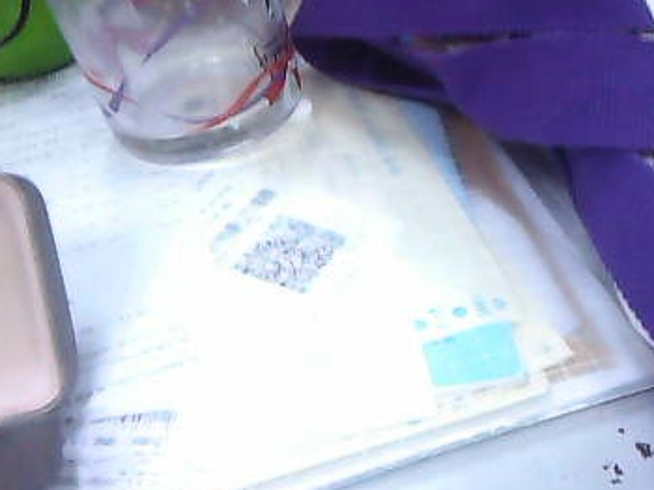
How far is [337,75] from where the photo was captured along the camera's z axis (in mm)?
338

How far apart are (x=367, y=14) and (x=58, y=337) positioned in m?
0.146

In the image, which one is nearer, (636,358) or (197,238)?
(636,358)

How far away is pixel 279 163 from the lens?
1.026 feet

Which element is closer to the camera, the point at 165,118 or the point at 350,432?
the point at 350,432

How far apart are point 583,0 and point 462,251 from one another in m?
0.089

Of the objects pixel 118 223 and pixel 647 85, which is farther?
pixel 118 223

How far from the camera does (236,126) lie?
1.064 feet

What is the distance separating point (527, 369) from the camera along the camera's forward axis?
236 mm

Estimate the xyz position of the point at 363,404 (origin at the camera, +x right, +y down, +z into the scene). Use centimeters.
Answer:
(1.0, 4.3, 23.4)

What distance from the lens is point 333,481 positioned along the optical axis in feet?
0.732

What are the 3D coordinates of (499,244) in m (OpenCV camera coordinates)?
(0.056, 0.000, 0.271)

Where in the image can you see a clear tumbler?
(172,19)

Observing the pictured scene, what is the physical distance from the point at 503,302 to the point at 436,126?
0.092m

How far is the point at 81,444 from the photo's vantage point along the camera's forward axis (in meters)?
0.237

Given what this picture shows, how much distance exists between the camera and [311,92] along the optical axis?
13.53 inches

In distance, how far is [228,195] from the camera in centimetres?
30.3

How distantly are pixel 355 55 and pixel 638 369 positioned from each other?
0.540 ft
